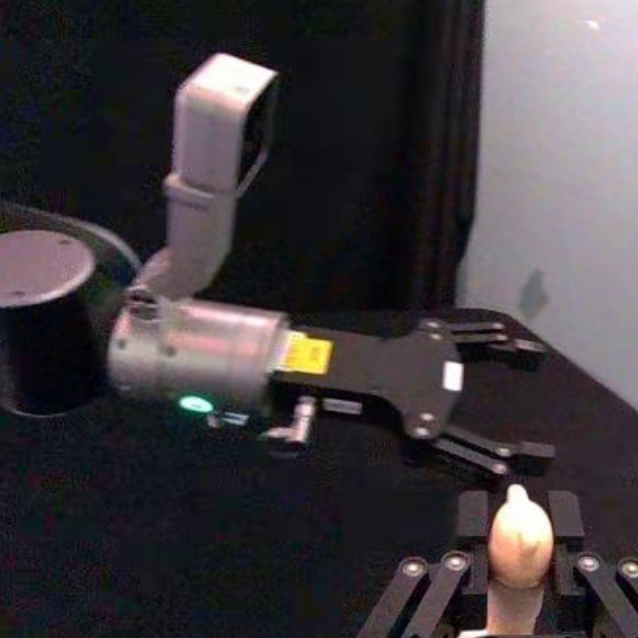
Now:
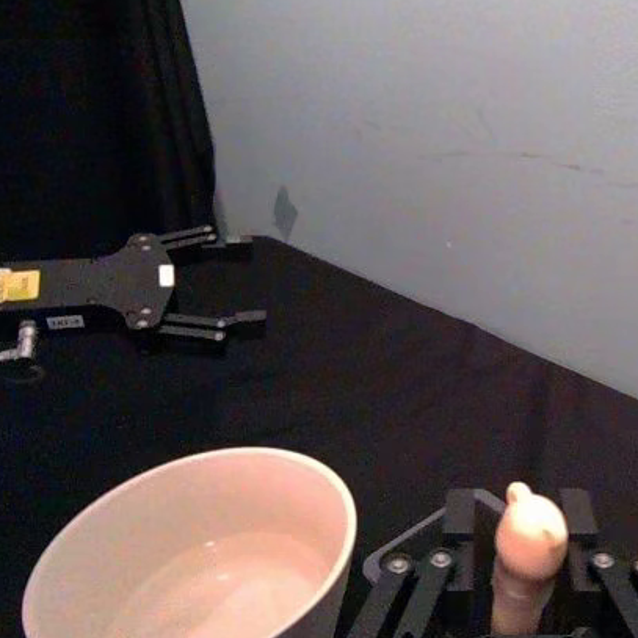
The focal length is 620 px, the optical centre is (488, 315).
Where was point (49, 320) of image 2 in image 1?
[327, 401]
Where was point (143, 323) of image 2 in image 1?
[422, 432]
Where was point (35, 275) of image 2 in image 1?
[326, 346]
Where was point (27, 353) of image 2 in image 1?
[301, 437]
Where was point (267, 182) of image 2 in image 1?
[522, 263]
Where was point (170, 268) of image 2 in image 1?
[457, 368]
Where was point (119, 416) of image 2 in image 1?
[350, 497]
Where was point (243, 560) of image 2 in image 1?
out of view
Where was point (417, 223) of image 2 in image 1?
out of view
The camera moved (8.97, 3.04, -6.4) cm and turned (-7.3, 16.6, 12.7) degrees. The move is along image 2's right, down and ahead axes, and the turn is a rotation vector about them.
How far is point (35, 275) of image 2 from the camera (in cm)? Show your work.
In image 1: (326, 346)
Lens distortion: too large to triangulate
Estimated depth ≈ 36.0 cm
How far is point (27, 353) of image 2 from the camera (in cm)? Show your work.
In image 1: (301, 437)
Lens distortion: too large to triangulate
Estimated depth ≈ 33.4 cm
